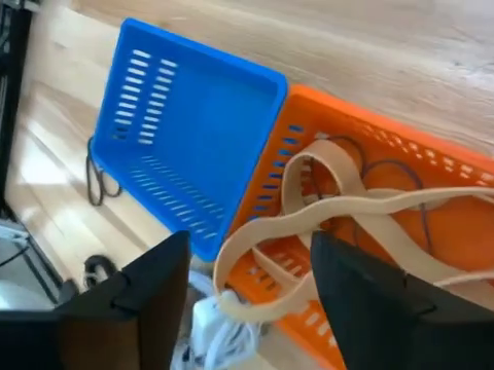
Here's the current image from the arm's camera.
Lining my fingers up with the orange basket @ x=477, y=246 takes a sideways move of 116 mm right.
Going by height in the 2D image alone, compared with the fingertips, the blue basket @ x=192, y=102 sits higher.
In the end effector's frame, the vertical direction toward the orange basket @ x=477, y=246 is down.
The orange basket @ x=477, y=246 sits 164 mm from the camera.
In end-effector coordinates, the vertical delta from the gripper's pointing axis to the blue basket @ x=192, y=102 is 25 mm up.
